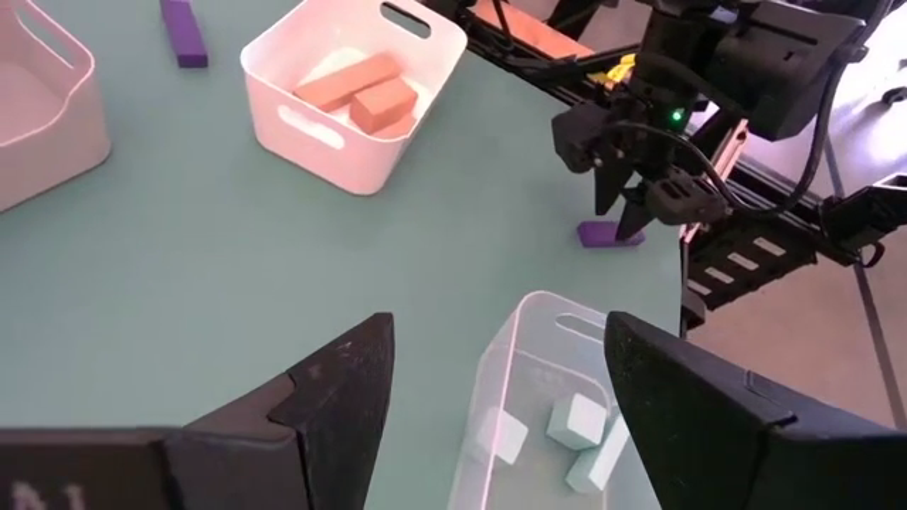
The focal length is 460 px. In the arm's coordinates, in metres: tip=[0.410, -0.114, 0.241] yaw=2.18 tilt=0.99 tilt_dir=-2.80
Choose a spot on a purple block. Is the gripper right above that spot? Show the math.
Purple block: at (597, 233)
Going straight down, the gripper lands at: (337, 484)
Gap right in the picture: about 0.225 m
Gap up in the picture: about 0.243 m
Picture right, in the arm's axes = (cos(yaw), sin(yaw)) = (cos(2.18), sin(2.18)) = (-0.572, 0.820)
Picture up, in the arm's axes = (-sin(yaw), cos(yaw)) = (-0.820, -0.572)
Move = gap right * picture right + gap up * picture up = 0.225 * (-0.572, 0.820) + 0.243 * (-0.820, -0.572) = (-0.328, 0.046) m
Goal = tip + move = (0.410, -0.114) + (-0.328, 0.046) = (0.082, -0.068) m
Length of the move = sqrt((-0.328)^2 + 0.046^2) = 0.331 m
Lined up (within 0.02 m)? 0.331 >= 0.02, so no
